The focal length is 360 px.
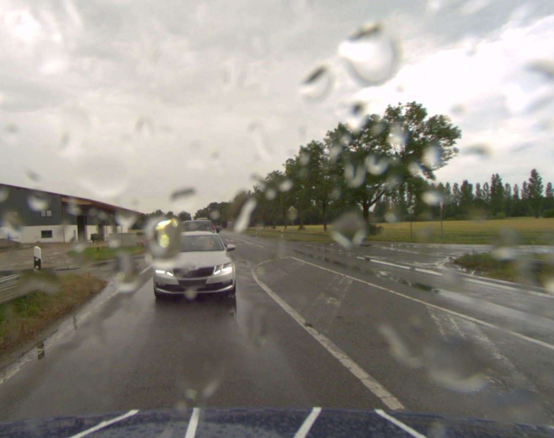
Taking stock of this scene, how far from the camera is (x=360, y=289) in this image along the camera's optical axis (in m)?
9.21

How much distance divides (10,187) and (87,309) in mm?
60582

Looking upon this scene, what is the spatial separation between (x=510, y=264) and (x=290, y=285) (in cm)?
708

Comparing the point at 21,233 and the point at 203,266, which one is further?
the point at 21,233

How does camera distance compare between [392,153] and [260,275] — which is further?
[392,153]

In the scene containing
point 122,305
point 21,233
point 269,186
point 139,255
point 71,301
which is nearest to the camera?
point 71,301

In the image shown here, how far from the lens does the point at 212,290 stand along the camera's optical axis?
6.80 metres

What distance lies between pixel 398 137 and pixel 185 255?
33.9 meters

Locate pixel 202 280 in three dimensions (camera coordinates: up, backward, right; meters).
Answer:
(-1.21, -6.82, -1.50)

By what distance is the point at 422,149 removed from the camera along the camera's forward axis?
141 feet

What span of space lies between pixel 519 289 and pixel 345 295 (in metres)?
4.31

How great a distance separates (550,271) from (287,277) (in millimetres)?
6141

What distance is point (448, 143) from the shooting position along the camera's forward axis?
1475 inches

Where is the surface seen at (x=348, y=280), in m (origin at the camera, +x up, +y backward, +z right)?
(-1.74, -10.54, 1.87)

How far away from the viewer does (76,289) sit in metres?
8.07

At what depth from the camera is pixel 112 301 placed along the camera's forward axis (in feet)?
24.6

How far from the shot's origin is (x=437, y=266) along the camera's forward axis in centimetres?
1444

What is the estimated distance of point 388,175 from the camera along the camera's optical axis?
108ft

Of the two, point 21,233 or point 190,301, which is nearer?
point 190,301

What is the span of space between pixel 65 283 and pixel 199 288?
4.67m

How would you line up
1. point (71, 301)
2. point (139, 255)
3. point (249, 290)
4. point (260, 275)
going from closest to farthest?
point (71, 301), point (249, 290), point (260, 275), point (139, 255)

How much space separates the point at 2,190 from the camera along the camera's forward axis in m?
51.0

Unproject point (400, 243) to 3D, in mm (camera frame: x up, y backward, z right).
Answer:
(-1843, -28016, 8347)
